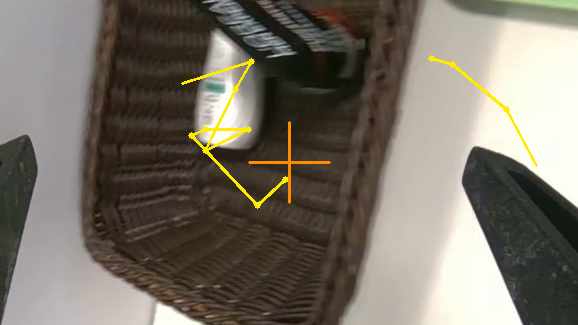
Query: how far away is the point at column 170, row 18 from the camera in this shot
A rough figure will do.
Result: 39 cm
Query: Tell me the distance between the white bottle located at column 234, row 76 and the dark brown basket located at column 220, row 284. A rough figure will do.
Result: 13 cm
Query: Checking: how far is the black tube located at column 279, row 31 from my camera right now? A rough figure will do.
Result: 29 cm
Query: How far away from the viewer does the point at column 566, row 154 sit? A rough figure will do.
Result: 33 cm
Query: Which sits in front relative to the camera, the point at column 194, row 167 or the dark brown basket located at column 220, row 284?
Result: the dark brown basket located at column 220, row 284
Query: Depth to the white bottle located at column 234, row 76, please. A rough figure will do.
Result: 38 cm
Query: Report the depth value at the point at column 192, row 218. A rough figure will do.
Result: 42 cm
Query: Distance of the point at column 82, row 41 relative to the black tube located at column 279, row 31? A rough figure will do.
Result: 15 cm
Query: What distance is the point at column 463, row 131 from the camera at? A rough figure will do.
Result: 36 cm
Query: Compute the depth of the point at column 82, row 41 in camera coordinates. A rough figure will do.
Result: 36 cm
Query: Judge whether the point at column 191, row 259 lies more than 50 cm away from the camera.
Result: no
